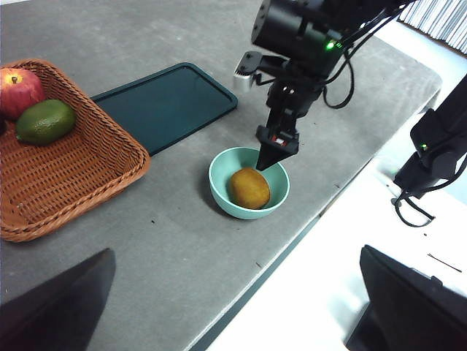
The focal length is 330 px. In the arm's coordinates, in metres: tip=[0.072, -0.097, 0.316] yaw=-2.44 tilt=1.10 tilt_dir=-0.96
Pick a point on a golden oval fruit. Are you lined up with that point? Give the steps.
Golden oval fruit: pixel (250, 189)
Going straight down, the gripper lands: below the picture
Gap right in the picture: about 0.061 m
Gap up in the picture: about 0.248 m
Picture right, in the arm's axes = (cos(yaw), sin(yaw)) = (cos(-2.44), sin(-2.44)) = (-0.764, -0.645)
Picture up, in the arm's axes = (-sin(yaw), cos(yaw)) = (0.645, -0.764)
Move = gap right * picture right + gap up * picture up = 0.061 * (-0.764, -0.645) + 0.248 * (0.645, -0.764) = (0.113, -0.229) m
Target = tip + move = (0.072, -0.097) + (0.113, -0.229) = (0.185, -0.326) m
Distance to move = sqrt(0.113^2 + (-0.229)^2) = 0.255 m
Lined up (within 0.02 m)? 0.255 >= 0.02, so no
